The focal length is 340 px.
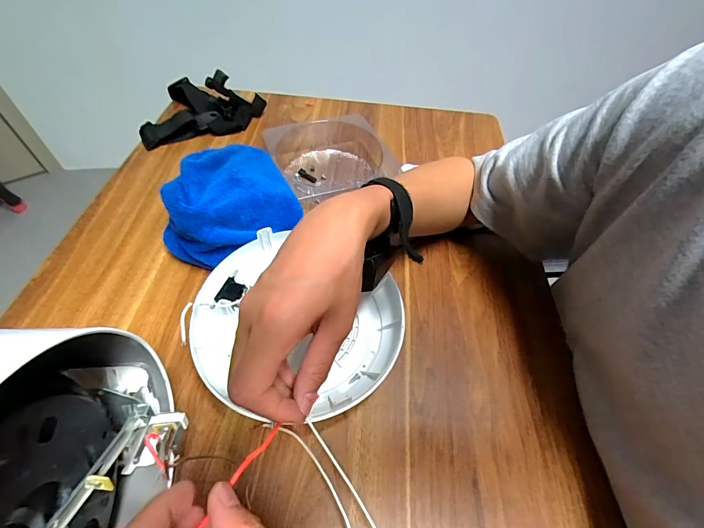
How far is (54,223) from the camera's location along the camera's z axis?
1.77 metres

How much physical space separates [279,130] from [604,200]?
1.410ft

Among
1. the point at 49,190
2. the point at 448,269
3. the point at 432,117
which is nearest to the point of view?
the point at 448,269

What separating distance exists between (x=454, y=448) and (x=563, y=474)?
0.311ft

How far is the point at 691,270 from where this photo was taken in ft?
0.69

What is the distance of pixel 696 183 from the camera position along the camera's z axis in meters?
0.21

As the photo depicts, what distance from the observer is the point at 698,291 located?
205 millimetres

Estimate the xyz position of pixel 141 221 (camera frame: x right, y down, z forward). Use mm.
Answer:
(-278, -56, 452)

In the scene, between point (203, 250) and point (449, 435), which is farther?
point (203, 250)

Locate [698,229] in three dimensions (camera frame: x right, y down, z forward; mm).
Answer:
(205, -21, 202)

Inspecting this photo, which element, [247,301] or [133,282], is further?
[133,282]

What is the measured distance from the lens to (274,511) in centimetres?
27.4

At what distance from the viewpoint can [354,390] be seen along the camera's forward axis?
0.32 m

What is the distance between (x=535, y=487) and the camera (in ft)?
0.95

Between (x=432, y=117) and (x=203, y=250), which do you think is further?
(x=432, y=117)

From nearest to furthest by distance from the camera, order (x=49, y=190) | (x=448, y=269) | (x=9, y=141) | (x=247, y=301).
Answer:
1. (x=247, y=301)
2. (x=448, y=269)
3. (x=9, y=141)
4. (x=49, y=190)

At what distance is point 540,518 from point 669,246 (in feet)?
0.76

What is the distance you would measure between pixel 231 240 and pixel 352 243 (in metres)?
0.19

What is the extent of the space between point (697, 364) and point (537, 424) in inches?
5.99

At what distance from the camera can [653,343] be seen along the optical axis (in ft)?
0.76

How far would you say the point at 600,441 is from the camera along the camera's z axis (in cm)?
29.0

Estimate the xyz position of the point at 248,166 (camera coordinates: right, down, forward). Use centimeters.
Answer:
(-12.0, -11.4, 39.7)

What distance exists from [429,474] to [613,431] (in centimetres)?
15.1
